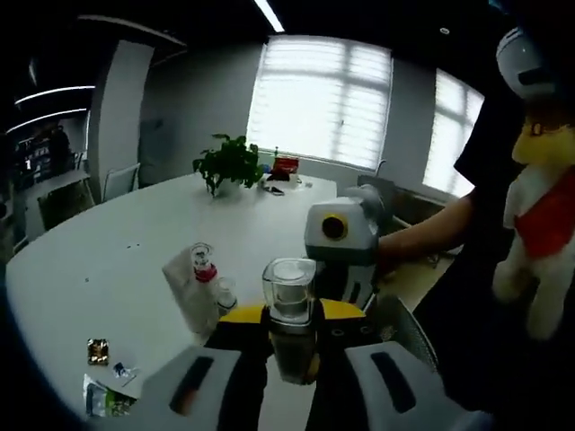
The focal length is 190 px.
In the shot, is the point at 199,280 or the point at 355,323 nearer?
the point at 355,323

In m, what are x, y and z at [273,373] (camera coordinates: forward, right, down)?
(0.235, -0.030, 0.266)

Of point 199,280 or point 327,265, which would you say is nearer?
point 327,265

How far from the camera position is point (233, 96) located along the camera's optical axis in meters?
2.170

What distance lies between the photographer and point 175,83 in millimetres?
2144

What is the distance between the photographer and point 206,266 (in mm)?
272

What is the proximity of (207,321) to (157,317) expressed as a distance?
128 millimetres

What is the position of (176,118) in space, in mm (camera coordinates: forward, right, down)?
(2353, -1852, -1541)

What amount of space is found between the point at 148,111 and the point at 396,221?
13.798ft

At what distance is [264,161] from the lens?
239.3cm

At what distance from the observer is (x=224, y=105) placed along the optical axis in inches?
87.71

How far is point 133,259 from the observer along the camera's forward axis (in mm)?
402

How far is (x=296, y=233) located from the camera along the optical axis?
73.4cm

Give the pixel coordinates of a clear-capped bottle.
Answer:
(289, 319)

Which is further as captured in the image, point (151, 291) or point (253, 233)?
point (253, 233)

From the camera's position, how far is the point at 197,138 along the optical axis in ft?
7.965

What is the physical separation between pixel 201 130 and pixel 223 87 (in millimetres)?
717

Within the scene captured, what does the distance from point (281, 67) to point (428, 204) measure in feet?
8.286
